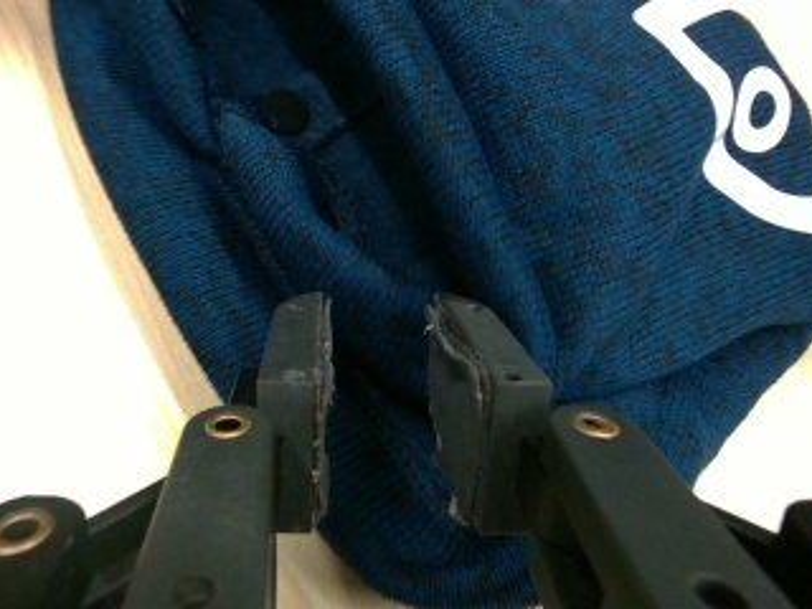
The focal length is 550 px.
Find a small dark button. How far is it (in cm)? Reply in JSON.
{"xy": [285, 107], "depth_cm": 13.5}
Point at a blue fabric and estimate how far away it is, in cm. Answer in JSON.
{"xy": [556, 191], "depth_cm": 11.1}
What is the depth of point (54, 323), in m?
0.122
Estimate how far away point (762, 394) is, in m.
0.137
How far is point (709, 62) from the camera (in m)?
0.126
